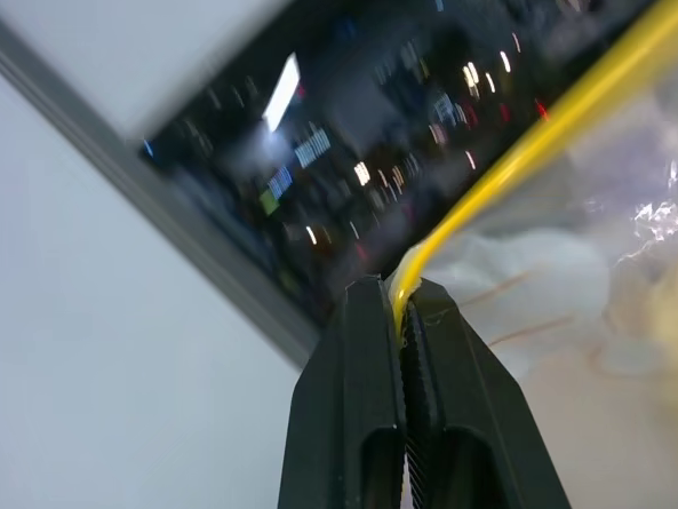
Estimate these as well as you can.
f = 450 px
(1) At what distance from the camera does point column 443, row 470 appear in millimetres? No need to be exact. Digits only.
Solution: 64
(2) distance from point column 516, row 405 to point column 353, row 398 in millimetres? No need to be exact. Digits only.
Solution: 24
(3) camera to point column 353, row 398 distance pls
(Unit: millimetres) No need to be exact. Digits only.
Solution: 64
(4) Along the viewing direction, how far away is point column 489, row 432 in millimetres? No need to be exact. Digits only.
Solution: 61
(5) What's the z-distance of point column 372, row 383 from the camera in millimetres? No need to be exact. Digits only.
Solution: 66
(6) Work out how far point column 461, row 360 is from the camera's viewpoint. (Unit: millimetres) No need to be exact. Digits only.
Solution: 70
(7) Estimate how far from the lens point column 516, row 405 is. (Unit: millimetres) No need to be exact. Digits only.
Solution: 66
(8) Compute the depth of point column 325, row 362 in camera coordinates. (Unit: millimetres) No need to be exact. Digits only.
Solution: 72
